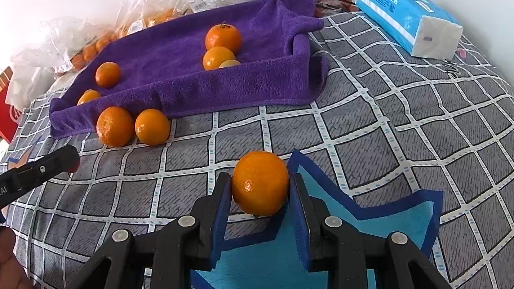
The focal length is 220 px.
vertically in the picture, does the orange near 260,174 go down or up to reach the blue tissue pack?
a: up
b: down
a
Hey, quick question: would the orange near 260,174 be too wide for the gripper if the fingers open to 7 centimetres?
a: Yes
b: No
b
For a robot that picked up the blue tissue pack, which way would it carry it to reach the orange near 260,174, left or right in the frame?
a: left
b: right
a
